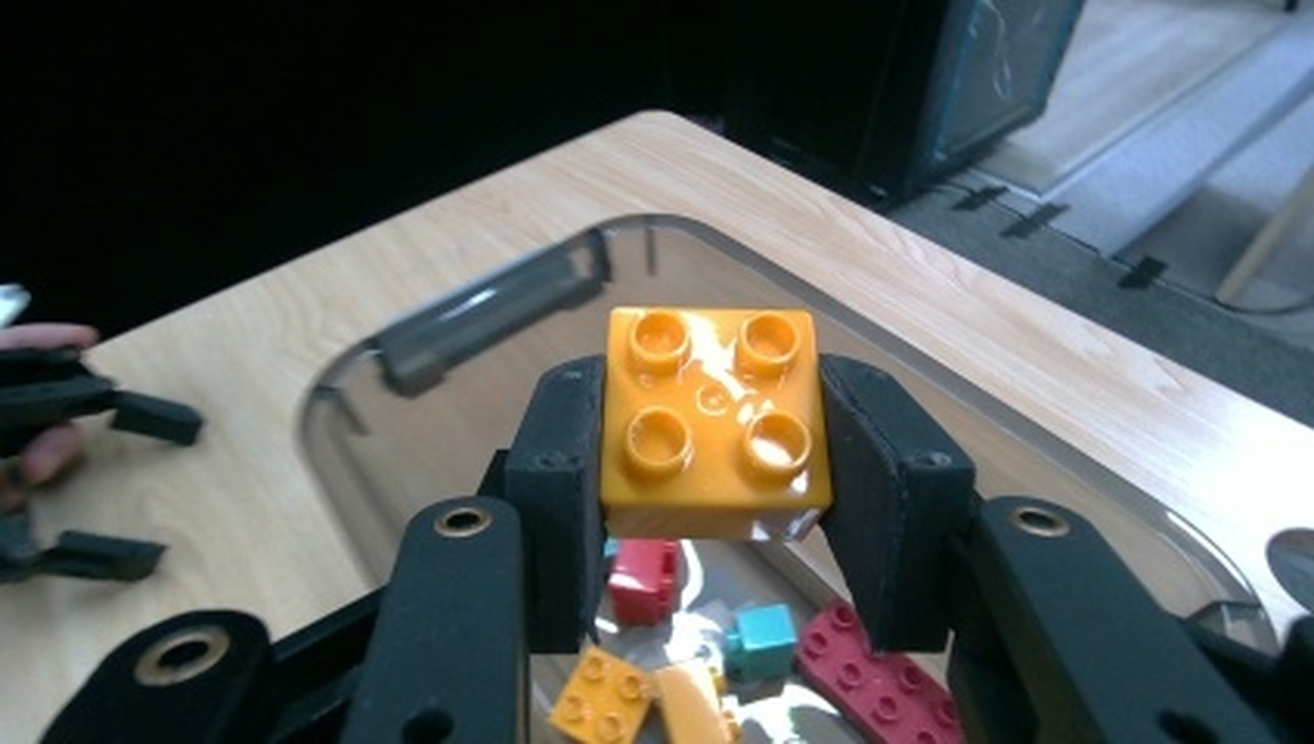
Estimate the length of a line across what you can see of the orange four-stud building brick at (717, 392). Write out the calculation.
Actual size ≈ 3.5 cm
Endpoints: (717, 311), (717, 537)
Apparent size = 537 − 311 = 226 px
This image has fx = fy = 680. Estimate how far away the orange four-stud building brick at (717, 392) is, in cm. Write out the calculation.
Depth = focal length × actual size ÷ apparent size = 680 × 3.5 ÷ 226 = 10.5 cm
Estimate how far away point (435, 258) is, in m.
0.472
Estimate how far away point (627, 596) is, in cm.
26.4
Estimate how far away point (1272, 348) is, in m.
1.246
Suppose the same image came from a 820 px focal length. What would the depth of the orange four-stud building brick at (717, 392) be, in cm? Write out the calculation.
Depth = focal length × actual size ÷ apparent size = 820 × 3.5 ÷ 226 = 12.7 cm
